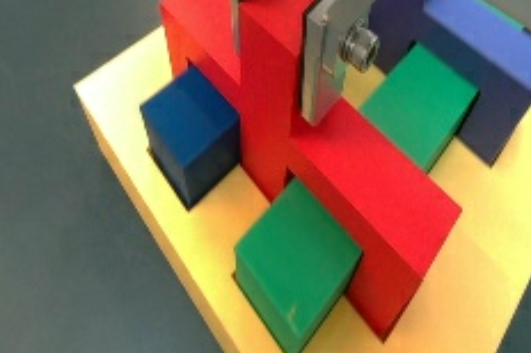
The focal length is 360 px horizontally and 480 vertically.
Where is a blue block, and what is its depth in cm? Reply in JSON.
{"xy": [193, 134], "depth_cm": 16.7}
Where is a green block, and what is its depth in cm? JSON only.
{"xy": [296, 262], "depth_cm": 14.1}
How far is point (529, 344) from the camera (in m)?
0.21
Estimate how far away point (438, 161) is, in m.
0.20
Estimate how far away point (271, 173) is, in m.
0.17
